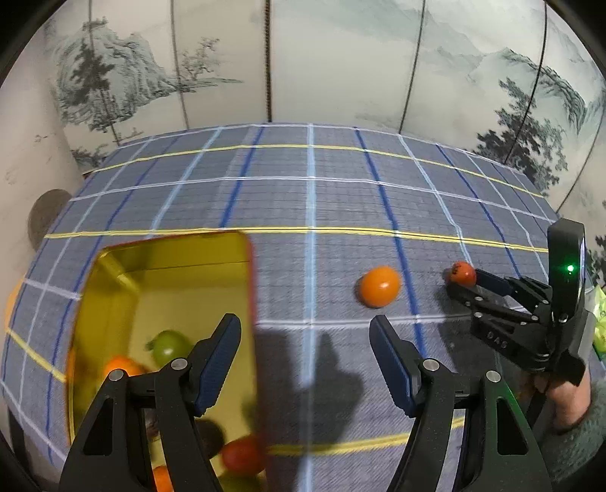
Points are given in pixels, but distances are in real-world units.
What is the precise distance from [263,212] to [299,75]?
642 mm

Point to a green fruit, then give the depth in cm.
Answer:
(169, 345), 14.6 cm

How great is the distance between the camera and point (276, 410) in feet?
0.49

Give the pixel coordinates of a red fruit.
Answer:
(242, 454)

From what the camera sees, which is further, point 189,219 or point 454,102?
point 454,102

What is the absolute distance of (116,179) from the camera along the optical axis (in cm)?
34.3

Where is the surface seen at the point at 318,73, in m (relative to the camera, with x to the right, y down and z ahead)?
(0.049, -0.611, 0.601)

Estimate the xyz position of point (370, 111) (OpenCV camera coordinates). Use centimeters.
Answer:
(24.1, -52.7, 70.3)

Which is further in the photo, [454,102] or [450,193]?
[454,102]

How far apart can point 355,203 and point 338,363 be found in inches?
7.94

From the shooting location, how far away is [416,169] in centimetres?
36.9

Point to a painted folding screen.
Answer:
[303,57]

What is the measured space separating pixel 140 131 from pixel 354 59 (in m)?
1.08

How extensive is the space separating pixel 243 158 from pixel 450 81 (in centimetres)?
78.5

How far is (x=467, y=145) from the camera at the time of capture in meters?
0.68

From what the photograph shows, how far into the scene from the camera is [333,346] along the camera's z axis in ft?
0.61

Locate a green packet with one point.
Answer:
[599, 321]

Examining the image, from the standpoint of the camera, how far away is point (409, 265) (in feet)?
0.78

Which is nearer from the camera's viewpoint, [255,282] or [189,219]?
[255,282]

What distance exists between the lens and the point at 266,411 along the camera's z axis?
0.15m

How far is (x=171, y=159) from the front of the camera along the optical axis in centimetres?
37.2
